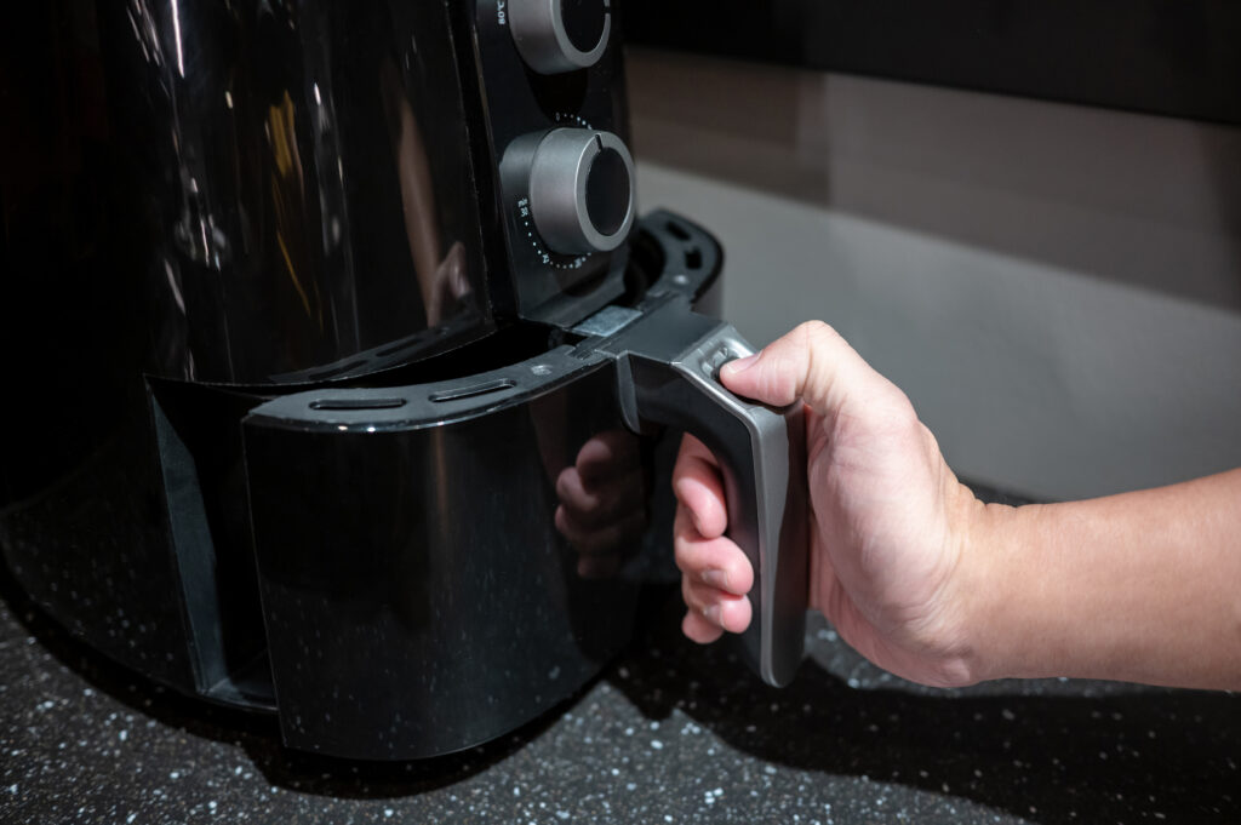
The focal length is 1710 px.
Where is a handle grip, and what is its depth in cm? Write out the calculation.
Pixel: (745, 482)
Endpoints: (693, 344), (795, 671)
Span in the image = √((795 - 693)² + (671 - 344)²) = 343 px
Actual span ≈ 12.3 cm
Distance from the camera = focal length × actual span / span in the image = 1710 × 12.3 / 343 = 61.3 cm
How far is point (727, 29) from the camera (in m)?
0.806
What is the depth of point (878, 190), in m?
0.819
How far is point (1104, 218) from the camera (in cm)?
75.8
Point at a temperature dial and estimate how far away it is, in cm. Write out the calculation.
Pixel: (582, 192)
Endpoints: (577, 130), (587, 253)
Span in the image = √((587 - 577)² + (253 - 130)²) = 123 px
Actual span ≈ 4.4 cm
Distance from the camera = focal length × actual span / span in the image = 1710 × 4.4 / 123 = 61.2 cm
